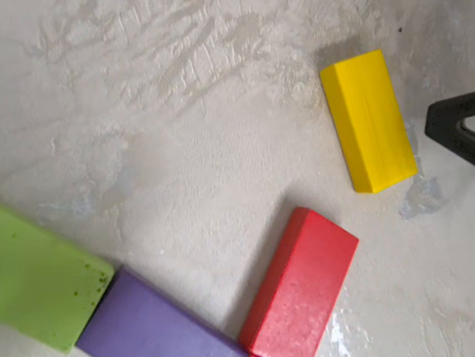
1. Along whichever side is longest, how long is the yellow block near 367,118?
6.2 cm
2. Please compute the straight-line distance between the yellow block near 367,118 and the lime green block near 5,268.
16.2 cm
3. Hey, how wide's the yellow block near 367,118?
3.4 cm
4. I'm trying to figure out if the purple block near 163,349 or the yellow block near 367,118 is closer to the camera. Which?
the purple block
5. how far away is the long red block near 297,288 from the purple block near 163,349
6.0 cm
